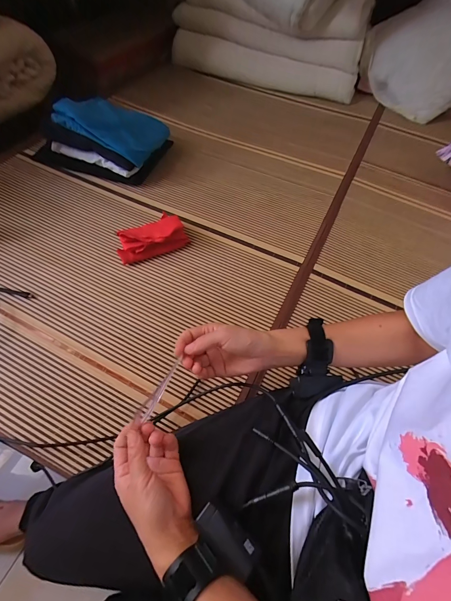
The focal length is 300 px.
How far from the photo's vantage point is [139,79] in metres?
1.167

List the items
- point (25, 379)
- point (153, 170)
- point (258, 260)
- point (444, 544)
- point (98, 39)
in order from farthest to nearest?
point (98, 39), point (153, 170), point (258, 260), point (25, 379), point (444, 544)

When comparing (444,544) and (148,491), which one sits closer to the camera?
(444,544)

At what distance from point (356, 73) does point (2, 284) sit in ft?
4.409

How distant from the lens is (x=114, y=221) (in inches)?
29.71

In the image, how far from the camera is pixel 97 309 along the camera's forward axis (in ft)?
2.040

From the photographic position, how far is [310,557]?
0.301 metres

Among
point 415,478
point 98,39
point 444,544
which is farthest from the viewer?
point 98,39

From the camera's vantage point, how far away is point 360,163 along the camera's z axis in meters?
0.883

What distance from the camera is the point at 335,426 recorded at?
14.49 inches

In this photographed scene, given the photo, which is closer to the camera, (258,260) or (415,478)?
(415,478)

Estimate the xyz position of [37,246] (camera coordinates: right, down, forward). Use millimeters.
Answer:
(-446, -130, 711)

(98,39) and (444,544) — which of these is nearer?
(444,544)

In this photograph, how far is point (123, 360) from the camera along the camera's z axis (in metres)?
0.549

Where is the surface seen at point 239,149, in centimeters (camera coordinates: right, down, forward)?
(4.3, -48.0, 94.7)

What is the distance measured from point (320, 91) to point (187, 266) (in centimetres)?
99.6

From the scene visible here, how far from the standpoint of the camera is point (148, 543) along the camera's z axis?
30.6 cm

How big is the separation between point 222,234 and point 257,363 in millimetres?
411

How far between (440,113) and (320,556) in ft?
4.424

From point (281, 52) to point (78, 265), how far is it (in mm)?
1085

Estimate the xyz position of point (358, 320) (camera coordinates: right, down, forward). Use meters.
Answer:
(0.185, 0.028, 0.414)

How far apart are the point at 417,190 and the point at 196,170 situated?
2.150 feet

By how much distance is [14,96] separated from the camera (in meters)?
0.918
